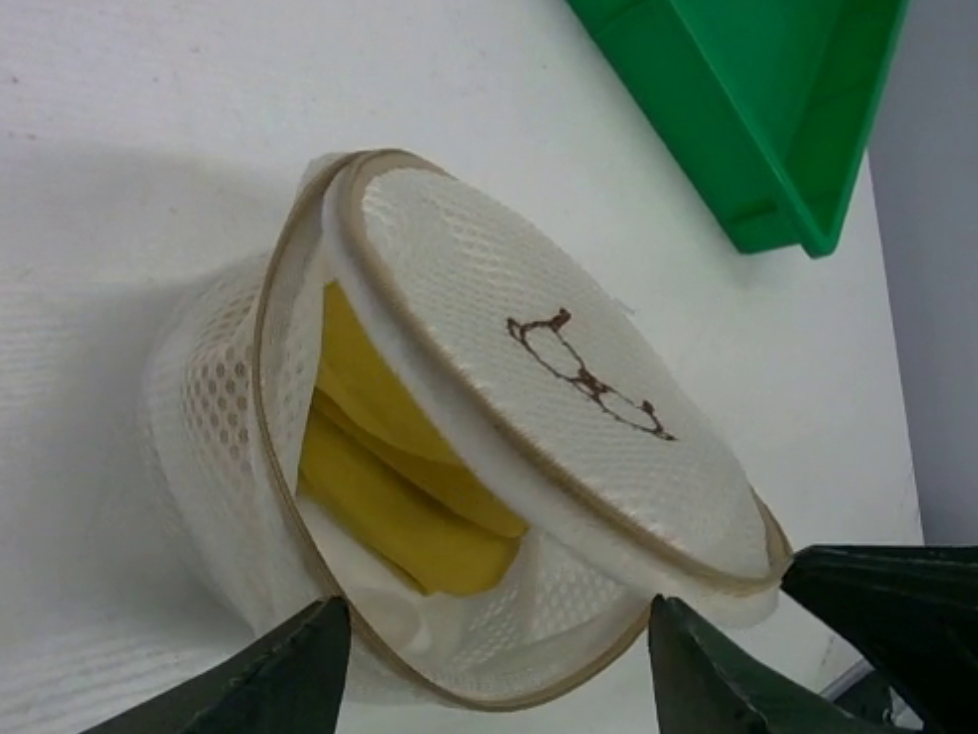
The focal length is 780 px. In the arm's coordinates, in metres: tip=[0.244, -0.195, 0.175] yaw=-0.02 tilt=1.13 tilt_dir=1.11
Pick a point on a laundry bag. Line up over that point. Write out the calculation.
Laundry bag: at (564, 477)
Going straight down, the gripper lands at: (203, 586)
Error right in the picture ≈ 0.013 m
Error up in the picture ≈ 0.025 m
Picture right, in the arm's axes = (cos(yaw), sin(yaw)) = (cos(-0.02), sin(-0.02)) = (1.000, -0.020)
Picture up, in the arm's axes = (-sin(yaw), cos(yaw)) = (0.020, 1.000)
Move = error right × picture right + error up × picture up = 0.013 × (1.000, -0.020) + 0.025 × (0.020, 1.000) = (0.013, 0.025) m
Target = tip + move = (0.244, -0.195) + (0.013, 0.025) = (0.257, -0.170) m
Length of the move = √(0.013² + 0.025²) = 0.028 m
Lined up already (within 0.02 m)? 0.028 ≥ 0.02, so no
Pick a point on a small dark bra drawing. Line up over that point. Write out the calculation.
Small dark bra drawing: at (542, 338)
Going straight down, the gripper lands at: (203, 586)
Error right in the picture ≈ 0.039 m
Error up in the picture ≈ 0.068 m
Picture right, in the arm's axes = (cos(yaw), sin(yaw)) = (cos(-0.02), sin(-0.02)) = (1.000, -0.020)
Picture up, in the arm's axes = (-sin(yaw), cos(yaw)) = (0.020, 1.000)
Move = error right × picture right + error up × picture up = 0.039 × (1.000, -0.020) + 0.068 × (0.020, 1.000) = (0.040, 0.067) m
Target = tip + move = (0.244, -0.195) + (0.040, 0.067) = (0.284, -0.128) m
Length of the move = √(0.040² + 0.067²) = 0.078 m
Lined up already (within 0.02 m)? 0.078 ≥ 0.02, so no
